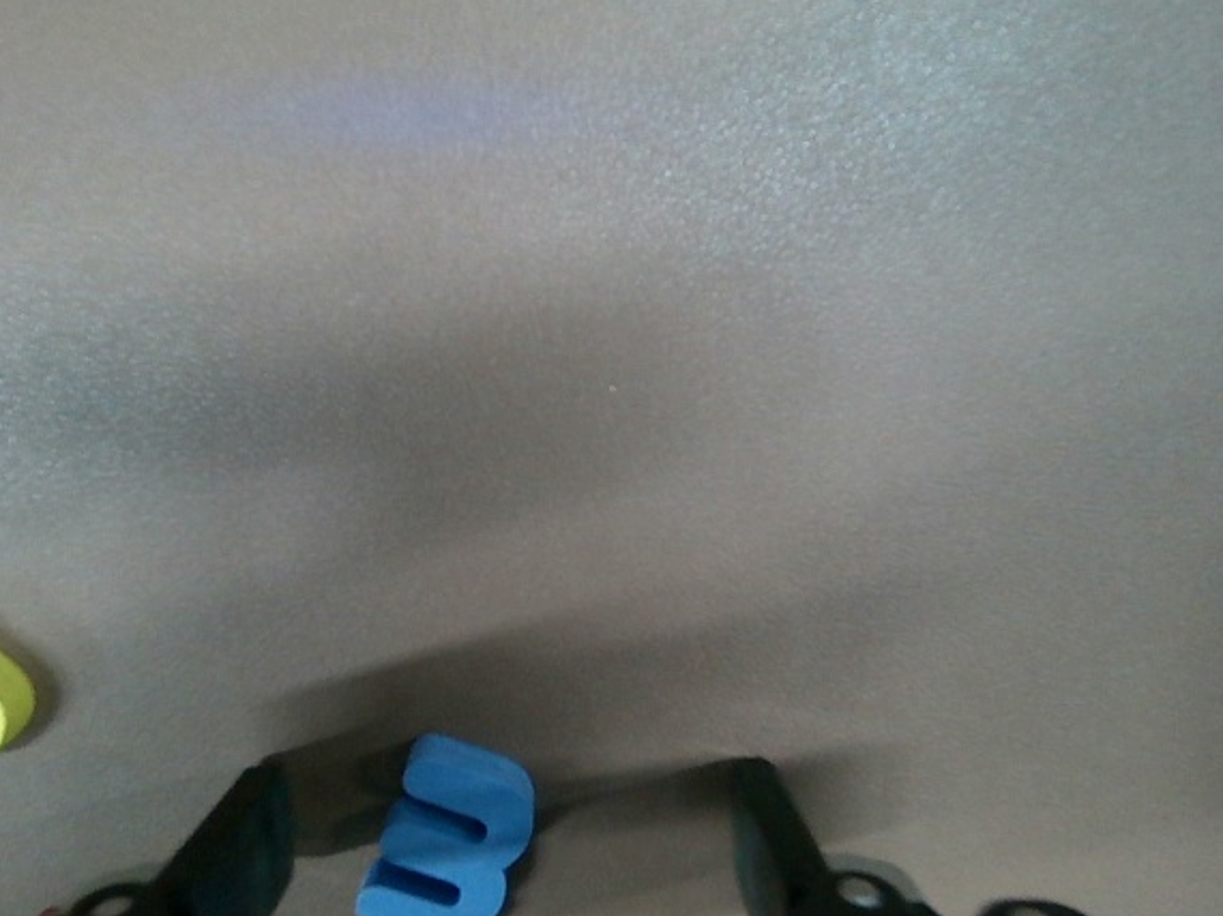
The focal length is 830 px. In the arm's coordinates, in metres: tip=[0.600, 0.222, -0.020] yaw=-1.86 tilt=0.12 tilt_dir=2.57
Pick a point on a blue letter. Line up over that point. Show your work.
Blue letter: at (445, 846)
Spot straight below the gripper: (512, 781)
Gap right in the picture: about -0.010 m
Gap up in the picture: about 0.001 m
Picture right, in the arm's axes = (cos(yaw), sin(yaw)) = (cos(-1.86), sin(-1.86)) = (-0.285, -0.958)
Picture up, in the arm's axes = (-sin(yaw), cos(yaw)) = (0.958, -0.285)
Move = gap right * picture right + gap up * picture up = -0.010 * (-0.285, -0.958) + 0.001 * (0.958, -0.285) = (0.004, 0.009) m
Target = tip + move = (0.600, 0.222) + (0.004, 0.009) = (0.604, 0.231) m
Length of the move = sqrt(0.004^2 + 0.009^2) = 0.010 m
Lined up already (within 0.02 m)? 0.010 < 0.02, so yes
